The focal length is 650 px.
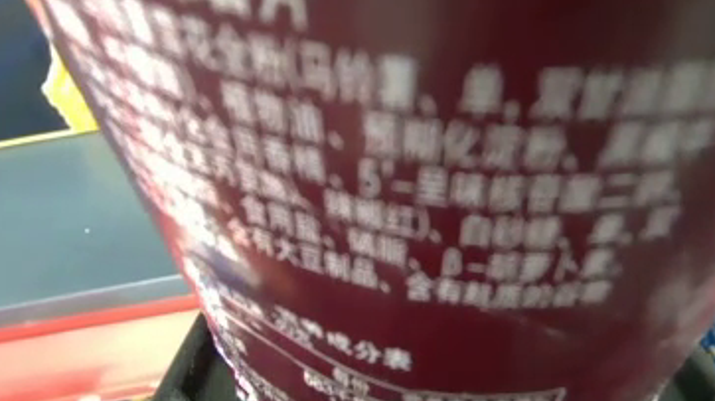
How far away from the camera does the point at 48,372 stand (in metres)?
0.255

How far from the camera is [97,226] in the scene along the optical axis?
0.919 ft

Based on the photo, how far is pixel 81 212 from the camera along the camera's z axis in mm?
287

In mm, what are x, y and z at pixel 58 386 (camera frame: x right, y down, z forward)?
(-121, 75, 258)

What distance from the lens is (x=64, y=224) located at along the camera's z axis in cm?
28.2

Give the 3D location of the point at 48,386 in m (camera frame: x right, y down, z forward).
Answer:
(-0.125, 0.075, 0.258)

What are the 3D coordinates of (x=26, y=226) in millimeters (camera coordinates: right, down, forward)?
(-143, 11, 282)

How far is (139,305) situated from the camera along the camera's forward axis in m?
0.252

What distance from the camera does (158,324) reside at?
25.0 centimetres

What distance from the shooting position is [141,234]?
0.916ft

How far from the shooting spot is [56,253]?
27.0 centimetres

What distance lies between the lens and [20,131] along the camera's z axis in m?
0.332
